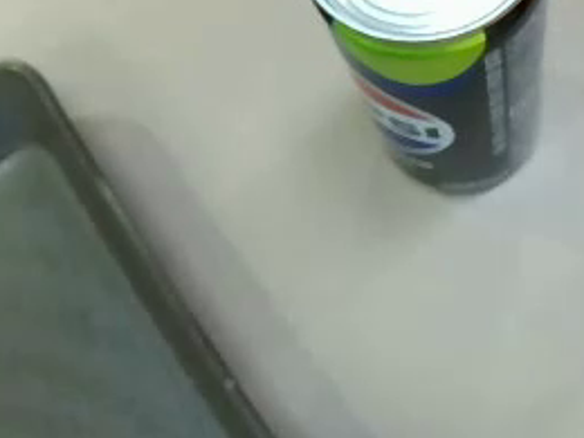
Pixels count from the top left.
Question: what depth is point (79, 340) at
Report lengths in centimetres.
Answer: 25.1 cm

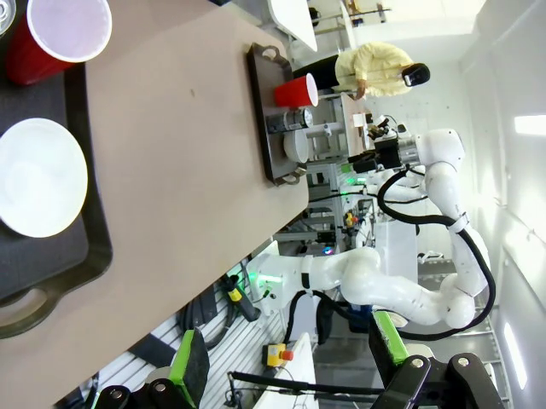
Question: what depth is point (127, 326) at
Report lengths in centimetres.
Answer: 41.9 cm

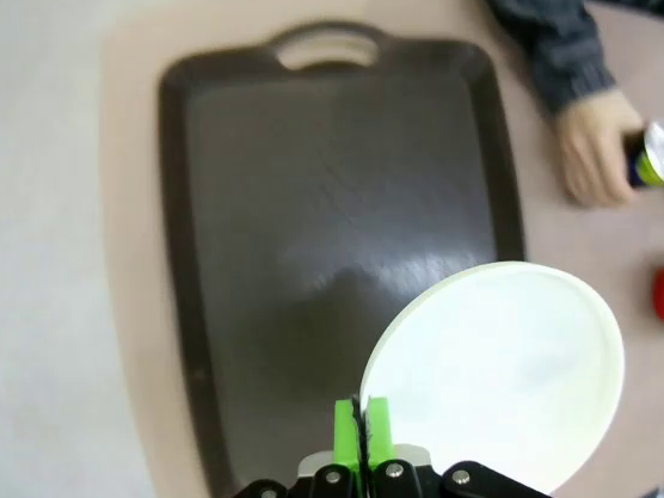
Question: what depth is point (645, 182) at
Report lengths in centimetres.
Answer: 31.4 cm

